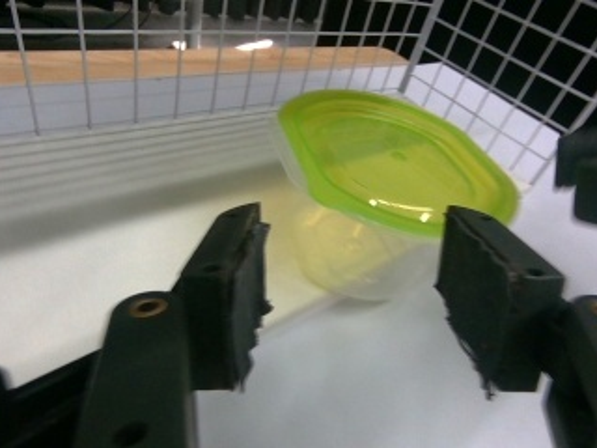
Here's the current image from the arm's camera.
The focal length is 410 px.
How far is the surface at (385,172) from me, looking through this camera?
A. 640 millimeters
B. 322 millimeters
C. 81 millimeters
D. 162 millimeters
D.

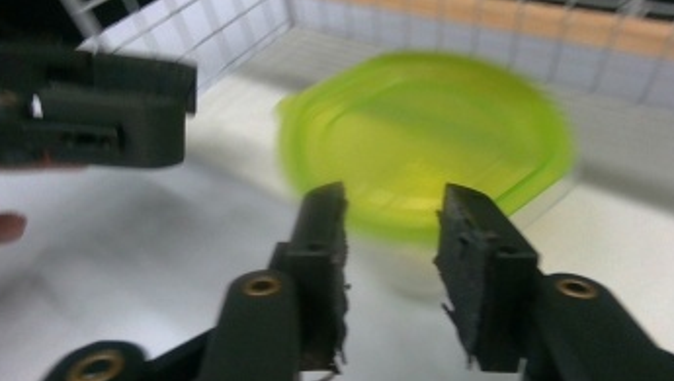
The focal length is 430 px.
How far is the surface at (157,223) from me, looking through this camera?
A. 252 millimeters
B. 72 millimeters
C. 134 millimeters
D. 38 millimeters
A.

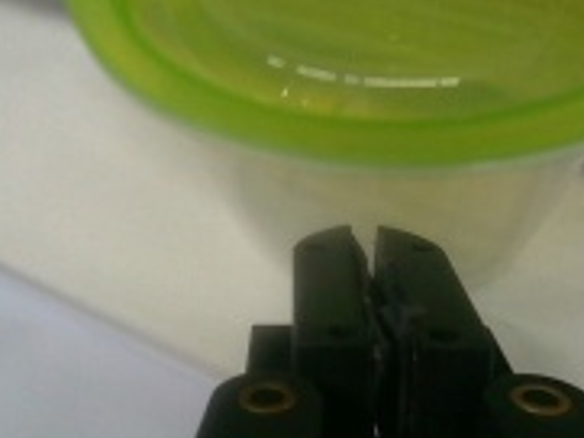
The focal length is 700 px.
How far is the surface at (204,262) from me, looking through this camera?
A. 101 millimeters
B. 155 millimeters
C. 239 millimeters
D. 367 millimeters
B.

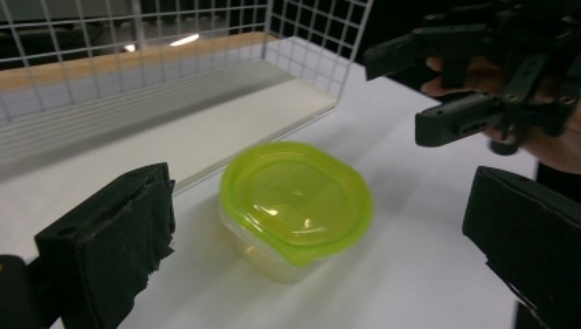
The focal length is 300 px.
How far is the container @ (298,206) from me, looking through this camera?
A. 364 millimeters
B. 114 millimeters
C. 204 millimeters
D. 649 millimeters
C.

